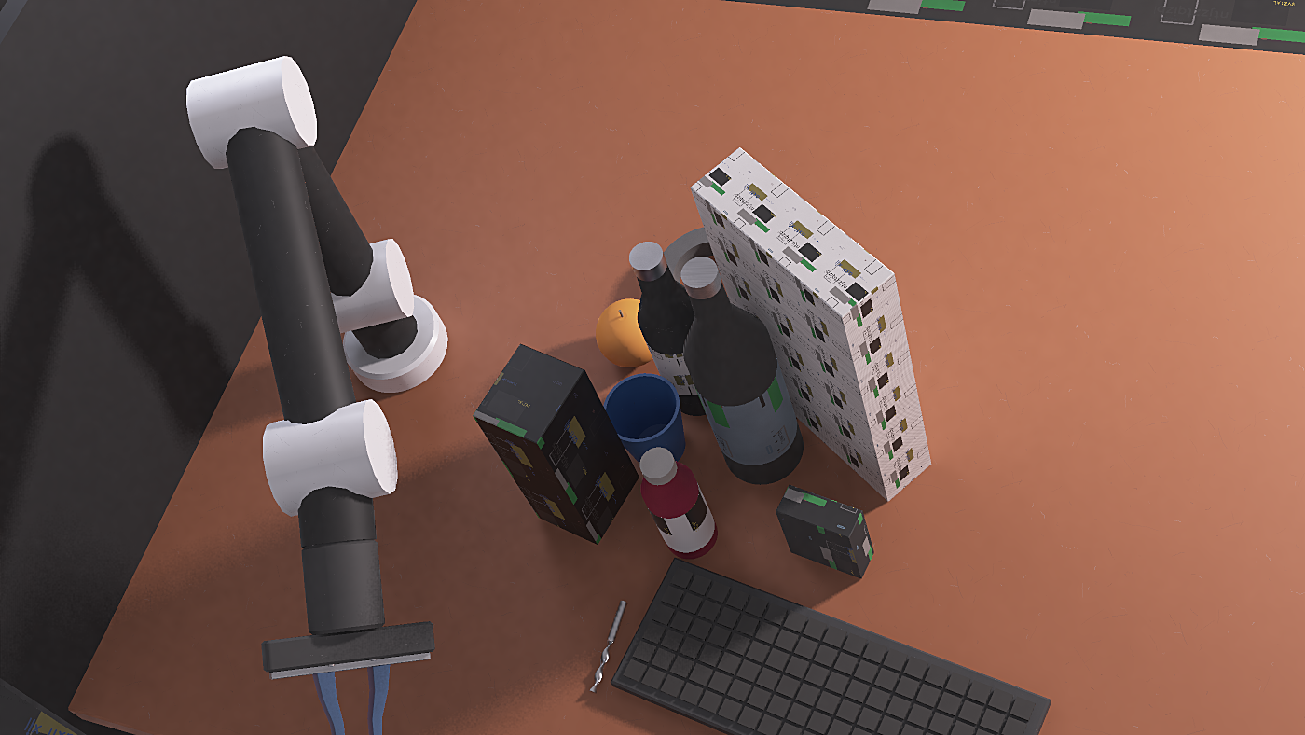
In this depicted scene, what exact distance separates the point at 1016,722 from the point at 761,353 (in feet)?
1.214

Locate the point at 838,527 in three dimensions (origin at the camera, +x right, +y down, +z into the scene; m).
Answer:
(0.159, 0.137, 1.462)

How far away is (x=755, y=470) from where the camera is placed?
157.4 centimetres

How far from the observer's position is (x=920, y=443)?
1526mm

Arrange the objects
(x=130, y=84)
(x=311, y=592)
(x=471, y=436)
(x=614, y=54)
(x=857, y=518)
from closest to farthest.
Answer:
(x=311, y=592), (x=857, y=518), (x=130, y=84), (x=471, y=436), (x=614, y=54)

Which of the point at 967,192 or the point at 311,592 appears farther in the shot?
the point at 967,192

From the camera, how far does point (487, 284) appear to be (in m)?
1.792

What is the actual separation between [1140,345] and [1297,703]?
36.0 centimetres

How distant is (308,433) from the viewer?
1373 millimetres

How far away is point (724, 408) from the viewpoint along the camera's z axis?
1.478 m

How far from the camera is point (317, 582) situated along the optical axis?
1364mm

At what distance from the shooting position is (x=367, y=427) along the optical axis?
1374mm

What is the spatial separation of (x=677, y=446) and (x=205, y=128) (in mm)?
513

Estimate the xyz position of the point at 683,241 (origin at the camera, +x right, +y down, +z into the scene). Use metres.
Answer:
(0.032, -0.128, 1.733)

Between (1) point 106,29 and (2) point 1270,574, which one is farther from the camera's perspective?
(1) point 106,29

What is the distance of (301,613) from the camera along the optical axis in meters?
1.640

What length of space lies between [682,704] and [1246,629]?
0.479m
